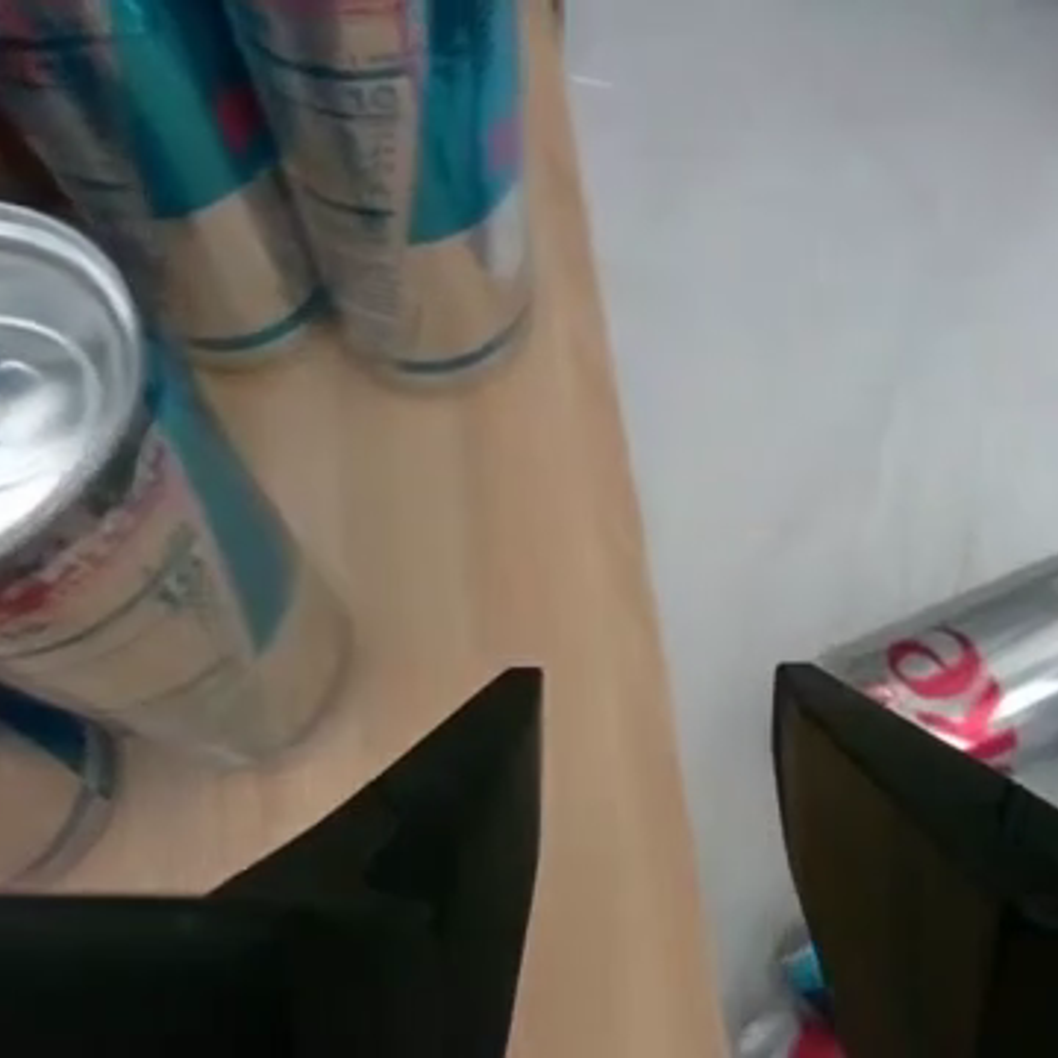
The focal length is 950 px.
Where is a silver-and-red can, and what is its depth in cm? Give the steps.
Pixel: (994, 662)
Edge pixels: (964, 595), (1034, 760)
Apparent size = √((1034 − 964)² + (760 − 595)²) = 179 px
Real size ≈ 6.1 cm
Depth = focal length × real size ÷ apparent size = 950 × 6.1 ÷ 179 = 32.4 cm
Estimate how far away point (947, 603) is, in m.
0.347
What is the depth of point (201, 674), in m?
0.150
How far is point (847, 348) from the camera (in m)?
0.434
